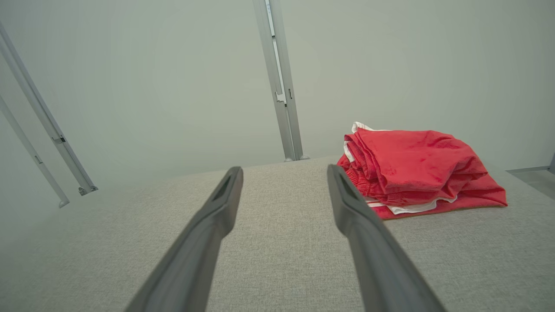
which one closer to camera, the garment near <416, 169> or pixel <132, 132>?
The garment near <416, 169>
What's the camera's distance to pixel <96, 210>?
~0.500m
Next: pixel <318, 112> or pixel <157, 216>, which is closer to the camera?
Pixel <157, 216>
Give me the direct distance from the garment near <416, 169> to pixel <96, 210>.
~0.671m
